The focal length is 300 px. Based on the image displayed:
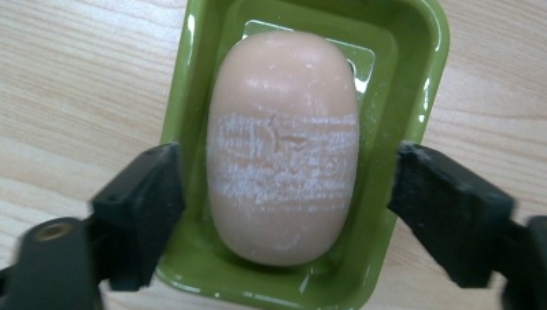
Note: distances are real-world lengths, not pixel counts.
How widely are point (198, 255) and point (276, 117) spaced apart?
2.77 inches

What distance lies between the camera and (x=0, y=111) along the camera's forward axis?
0.455 feet

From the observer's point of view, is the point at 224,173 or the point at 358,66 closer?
the point at 224,173

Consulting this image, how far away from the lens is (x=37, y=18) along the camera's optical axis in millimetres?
132

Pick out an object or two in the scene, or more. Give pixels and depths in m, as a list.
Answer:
- pale pink oval bar (283, 148): 0.079 m
- green soap dish (407, 63): 0.113 m

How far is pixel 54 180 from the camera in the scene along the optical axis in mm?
142

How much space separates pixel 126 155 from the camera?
13.8 centimetres

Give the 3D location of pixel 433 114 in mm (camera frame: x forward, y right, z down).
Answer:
(142, 77, -19)

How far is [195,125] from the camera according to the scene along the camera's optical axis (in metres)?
0.109

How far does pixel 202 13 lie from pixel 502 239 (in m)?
0.105

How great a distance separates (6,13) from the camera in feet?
0.434

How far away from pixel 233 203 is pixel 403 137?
62 mm

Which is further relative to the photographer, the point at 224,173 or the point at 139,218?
the point at 224,173

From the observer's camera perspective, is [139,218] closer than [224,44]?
Yes

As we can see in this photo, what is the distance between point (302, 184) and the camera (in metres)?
0.083

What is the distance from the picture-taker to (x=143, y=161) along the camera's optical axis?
0.250ft

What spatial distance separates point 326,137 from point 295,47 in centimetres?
2.5

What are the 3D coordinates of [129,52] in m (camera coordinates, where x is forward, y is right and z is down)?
(0.132, -0.065, -0.046)
